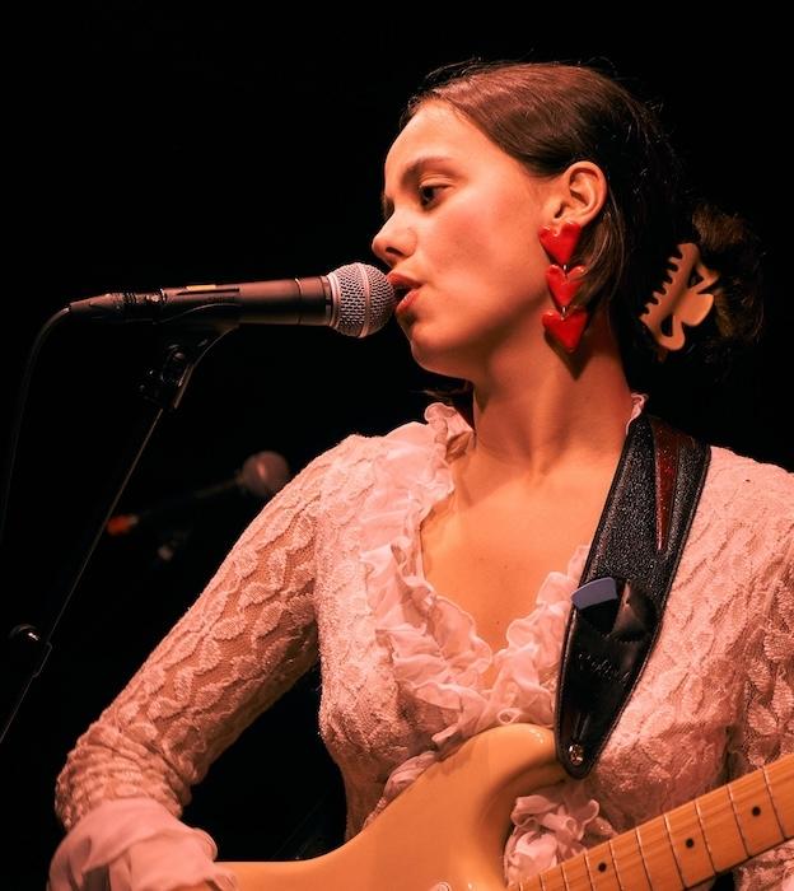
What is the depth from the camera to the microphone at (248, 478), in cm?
220.7
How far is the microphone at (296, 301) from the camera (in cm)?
178.5
